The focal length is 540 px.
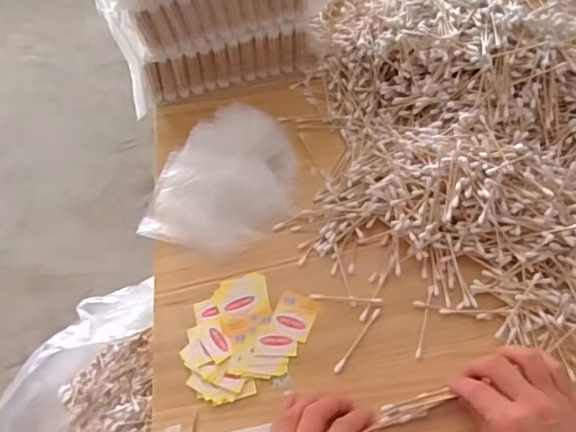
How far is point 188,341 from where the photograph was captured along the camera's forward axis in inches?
19.99

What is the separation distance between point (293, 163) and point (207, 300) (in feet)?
0.563

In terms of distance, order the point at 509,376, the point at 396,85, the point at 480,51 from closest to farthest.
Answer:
1. the point at 509,376
2. the point at 480,51
3. the point at 396,85

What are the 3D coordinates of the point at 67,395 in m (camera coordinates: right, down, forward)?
(-0.350, 0.289, 0.934)

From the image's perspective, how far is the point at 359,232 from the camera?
0.522 meters

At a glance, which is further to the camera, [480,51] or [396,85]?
[396,85]

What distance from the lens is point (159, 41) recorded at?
591mm

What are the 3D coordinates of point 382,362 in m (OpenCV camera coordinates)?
(0.083, 0.126, 0.467)

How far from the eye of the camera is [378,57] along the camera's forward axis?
0.592 meters

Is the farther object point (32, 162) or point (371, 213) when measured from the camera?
point (32, 162)

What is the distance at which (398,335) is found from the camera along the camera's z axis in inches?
18.73

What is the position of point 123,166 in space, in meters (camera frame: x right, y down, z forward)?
(-0.352, -0.109, 1.230)

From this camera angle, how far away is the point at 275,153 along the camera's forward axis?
1.946ft

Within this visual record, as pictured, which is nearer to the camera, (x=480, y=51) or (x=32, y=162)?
(x=480, y=51)

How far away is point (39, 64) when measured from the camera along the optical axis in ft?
5.001

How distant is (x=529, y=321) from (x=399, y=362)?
118mm

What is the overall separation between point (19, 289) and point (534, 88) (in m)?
1.076

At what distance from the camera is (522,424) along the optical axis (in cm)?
36.6

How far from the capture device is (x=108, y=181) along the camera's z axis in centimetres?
124.1

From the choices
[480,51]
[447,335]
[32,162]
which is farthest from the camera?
[32,162]

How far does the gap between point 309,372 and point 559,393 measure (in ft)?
0.660

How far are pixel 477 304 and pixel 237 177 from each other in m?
0.270

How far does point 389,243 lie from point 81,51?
40.81 inches
